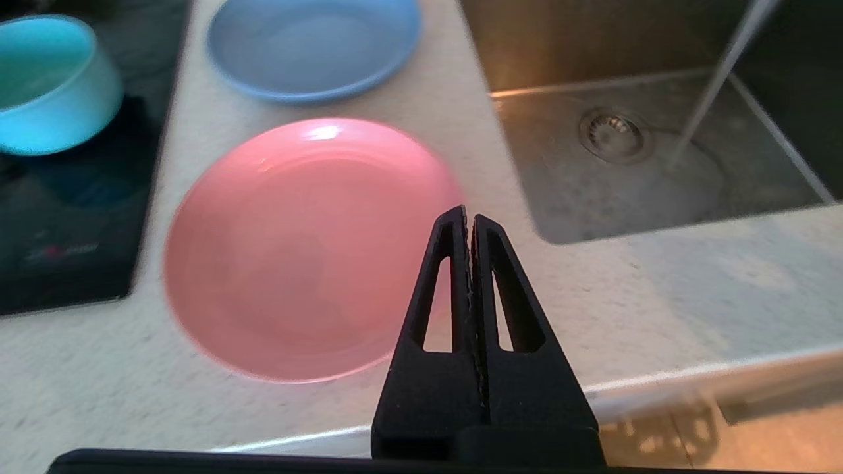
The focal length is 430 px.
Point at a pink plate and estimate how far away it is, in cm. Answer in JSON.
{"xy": [303, 221], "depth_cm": 31.9}
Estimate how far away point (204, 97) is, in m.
0.393
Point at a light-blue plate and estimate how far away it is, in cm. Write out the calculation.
Pixel: (303, 51)
Endpoints: (209, 52), (412, 52)
Size in the image = 412 − 209 = 203 px
True size ≈ 18.6 cm
Depth = focal length × true size / size in the image = 430 × 18.6 / 203 = 39.4 cm
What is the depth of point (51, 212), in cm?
33.0
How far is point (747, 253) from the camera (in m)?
0.305
